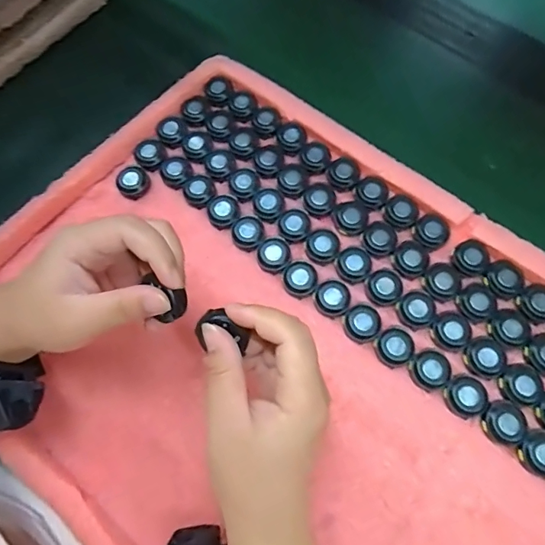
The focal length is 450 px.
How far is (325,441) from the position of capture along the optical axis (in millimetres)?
336

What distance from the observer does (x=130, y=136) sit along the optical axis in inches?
16.44

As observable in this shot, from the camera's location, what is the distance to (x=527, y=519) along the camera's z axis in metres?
0.314

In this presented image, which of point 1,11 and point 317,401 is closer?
point 317,401

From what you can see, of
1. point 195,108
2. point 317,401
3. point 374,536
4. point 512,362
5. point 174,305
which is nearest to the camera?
point 317,401

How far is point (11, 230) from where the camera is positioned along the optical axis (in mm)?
390

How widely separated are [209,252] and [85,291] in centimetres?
14.4

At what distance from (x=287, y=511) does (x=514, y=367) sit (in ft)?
0.681

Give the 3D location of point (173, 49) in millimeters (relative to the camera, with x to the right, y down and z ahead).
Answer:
(-115, -261, 517)

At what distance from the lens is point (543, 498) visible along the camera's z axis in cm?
31.6

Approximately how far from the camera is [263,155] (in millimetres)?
408

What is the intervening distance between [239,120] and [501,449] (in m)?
0.349

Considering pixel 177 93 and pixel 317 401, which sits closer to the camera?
pixel 317 401

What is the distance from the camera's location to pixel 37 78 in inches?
19.32

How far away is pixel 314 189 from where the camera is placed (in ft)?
1.281

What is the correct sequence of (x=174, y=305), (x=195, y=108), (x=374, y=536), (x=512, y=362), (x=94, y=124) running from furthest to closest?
(x=94, y=124) > (x=195, y=108) > (x=512, y=362) > (x=374, y=536) > (x=174, y=305)

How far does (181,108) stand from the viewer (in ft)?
1.415

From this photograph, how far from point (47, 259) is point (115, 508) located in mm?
188

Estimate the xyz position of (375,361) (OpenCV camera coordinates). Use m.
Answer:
(0.080, 0.069, 0.351)

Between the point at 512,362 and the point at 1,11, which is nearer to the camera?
the point at 512,362

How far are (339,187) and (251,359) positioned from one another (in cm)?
18.9

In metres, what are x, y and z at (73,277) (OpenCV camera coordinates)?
(-0.111, 0.003, 0.251)

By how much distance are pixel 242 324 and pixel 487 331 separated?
215mm
